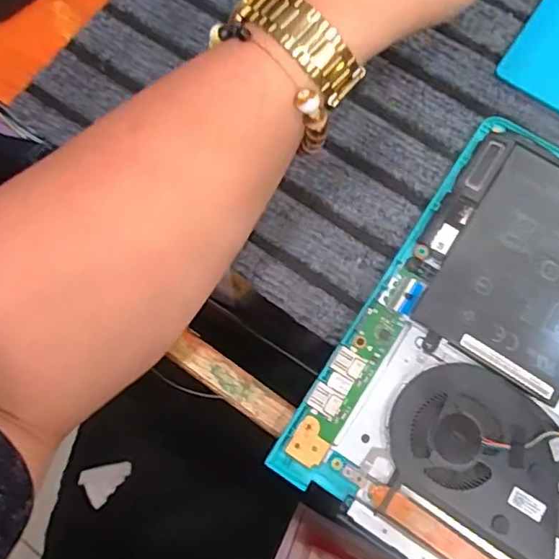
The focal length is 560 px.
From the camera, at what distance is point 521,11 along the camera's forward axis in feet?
1.108

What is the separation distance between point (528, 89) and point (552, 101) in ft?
0.054

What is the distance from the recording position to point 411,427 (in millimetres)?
275

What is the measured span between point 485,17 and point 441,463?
0.875ft

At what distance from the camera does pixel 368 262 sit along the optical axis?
305mm

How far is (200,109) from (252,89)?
0.076ft

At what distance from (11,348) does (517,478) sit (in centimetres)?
23.5

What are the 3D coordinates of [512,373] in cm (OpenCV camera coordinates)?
(11.7, 4.7, 27.7)

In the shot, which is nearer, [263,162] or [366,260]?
[263,162]

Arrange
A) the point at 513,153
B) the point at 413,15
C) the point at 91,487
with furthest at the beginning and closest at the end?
the point at 91,487
the point at 513,153
the point at 413,15

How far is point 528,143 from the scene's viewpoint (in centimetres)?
30.5

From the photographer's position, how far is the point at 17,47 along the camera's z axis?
355mm

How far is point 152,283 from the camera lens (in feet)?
0.814

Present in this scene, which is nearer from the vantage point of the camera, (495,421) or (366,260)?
(495,421)

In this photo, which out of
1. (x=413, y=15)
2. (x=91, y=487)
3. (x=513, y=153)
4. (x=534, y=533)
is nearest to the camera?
(x=413, y=15)

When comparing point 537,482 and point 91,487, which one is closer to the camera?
point 537,482

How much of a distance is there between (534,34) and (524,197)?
11.3 cm

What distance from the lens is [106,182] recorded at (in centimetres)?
23.6

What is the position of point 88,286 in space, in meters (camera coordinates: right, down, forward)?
(-0.079, 0.003, 0.236)

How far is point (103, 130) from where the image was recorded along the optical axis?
0.248m

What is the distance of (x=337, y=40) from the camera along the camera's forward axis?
0.769 feet

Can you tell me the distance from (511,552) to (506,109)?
0.779 ft

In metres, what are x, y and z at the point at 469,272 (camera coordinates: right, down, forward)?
(0.101, -0.004, 0.290)
